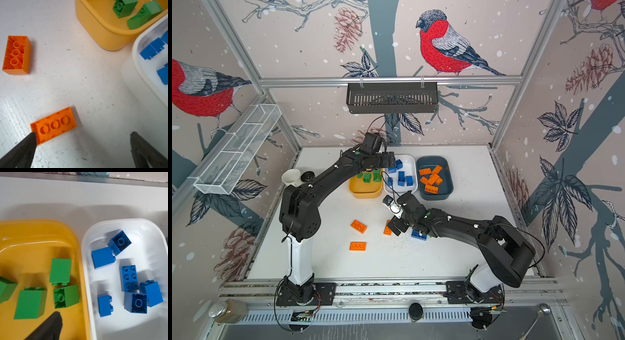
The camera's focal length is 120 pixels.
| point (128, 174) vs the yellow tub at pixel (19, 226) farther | point (128, 174) |
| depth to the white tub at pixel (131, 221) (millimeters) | 216 |
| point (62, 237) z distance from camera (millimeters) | 252 |
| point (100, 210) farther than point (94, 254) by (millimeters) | 56 |
